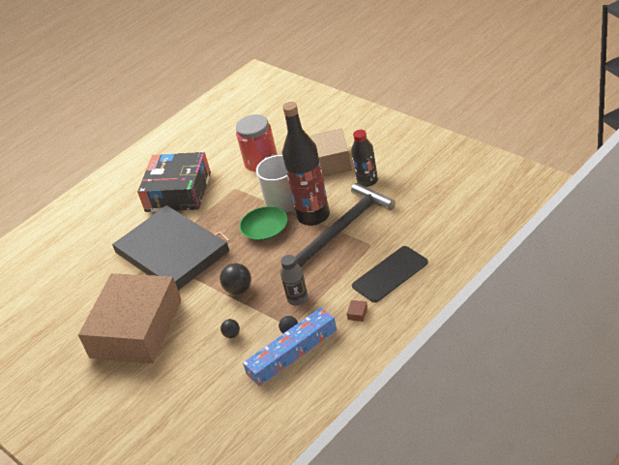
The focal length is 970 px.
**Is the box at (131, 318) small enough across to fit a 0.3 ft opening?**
No

